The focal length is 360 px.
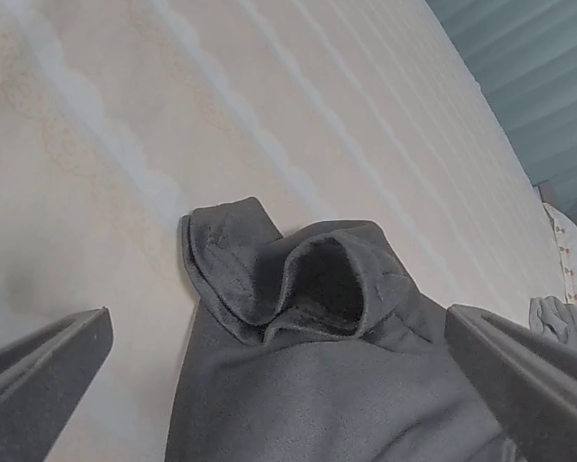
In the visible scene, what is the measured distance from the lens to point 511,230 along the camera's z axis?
635 mm

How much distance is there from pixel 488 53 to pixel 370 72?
1.226 meters

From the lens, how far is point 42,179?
113 millimetres

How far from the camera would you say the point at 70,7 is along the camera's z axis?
12.8 centimetres

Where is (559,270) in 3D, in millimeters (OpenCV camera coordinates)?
(849, 164, 1019)

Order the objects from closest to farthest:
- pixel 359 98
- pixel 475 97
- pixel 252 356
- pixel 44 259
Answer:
pixel 44 259 < pixel 252 356 < pixel 359 98 < pixel 475 97

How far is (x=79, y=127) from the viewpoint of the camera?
0.414ft

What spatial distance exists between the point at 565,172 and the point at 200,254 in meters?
1.844

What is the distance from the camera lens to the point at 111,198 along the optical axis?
0.433ft

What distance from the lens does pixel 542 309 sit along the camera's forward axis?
566mm

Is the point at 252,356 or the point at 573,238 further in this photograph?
the point at 573,238

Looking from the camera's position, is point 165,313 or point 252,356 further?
point 252,356

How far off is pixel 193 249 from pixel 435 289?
0.235 meters

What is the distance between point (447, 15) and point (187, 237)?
145.6 centimetres

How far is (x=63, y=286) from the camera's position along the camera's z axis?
0.113 meters

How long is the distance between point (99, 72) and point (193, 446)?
0.154 m

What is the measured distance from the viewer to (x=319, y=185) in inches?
9.04

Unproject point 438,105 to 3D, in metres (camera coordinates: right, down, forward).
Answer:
(0.231, -0.183, 0.510)

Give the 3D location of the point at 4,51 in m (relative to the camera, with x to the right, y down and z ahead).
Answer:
(-0.110, -0.063, 0.105)

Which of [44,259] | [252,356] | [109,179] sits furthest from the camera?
[252,356]

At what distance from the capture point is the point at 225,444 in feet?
0.432

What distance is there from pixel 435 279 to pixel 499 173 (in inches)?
22.17

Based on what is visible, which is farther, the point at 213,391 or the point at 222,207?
the point at 222,207
